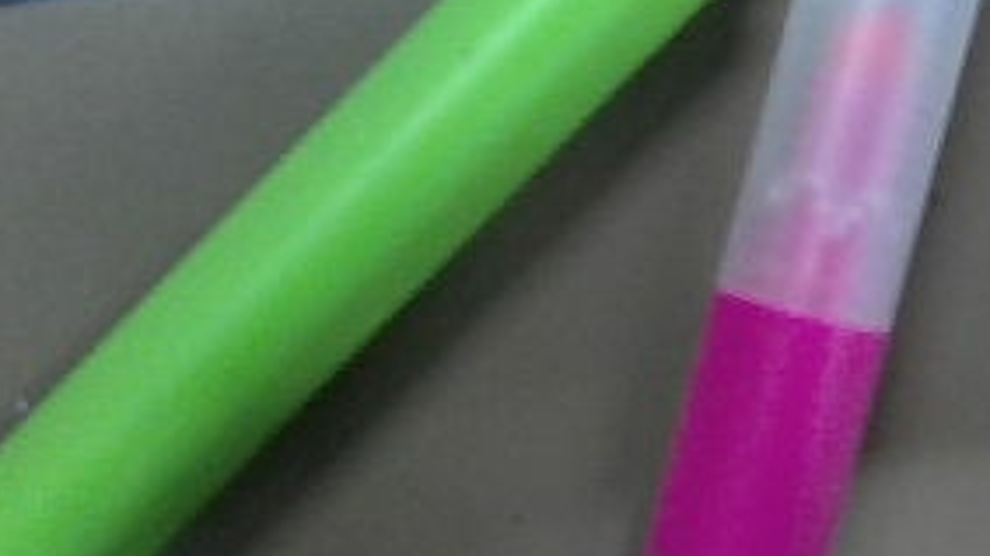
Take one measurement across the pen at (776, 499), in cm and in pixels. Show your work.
True size ≈ 1.5 cm
Edges: (668, 471), (837, 516)
Size in the image = sqrt((837 - 668)^2 + (516 - 471)^2) = 175 px
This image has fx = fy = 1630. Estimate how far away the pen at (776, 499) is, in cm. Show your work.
Depth = focal length * true size / size in the image = 1630 * 1.5 / 175 = 14.0 cm
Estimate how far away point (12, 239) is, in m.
0.142
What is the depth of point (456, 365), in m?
0.145
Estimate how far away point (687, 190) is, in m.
0.146
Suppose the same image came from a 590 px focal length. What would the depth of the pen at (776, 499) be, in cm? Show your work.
Depth = focal length * true size / size in the image = 590 * 1.5 / 175 = 5.1 cm
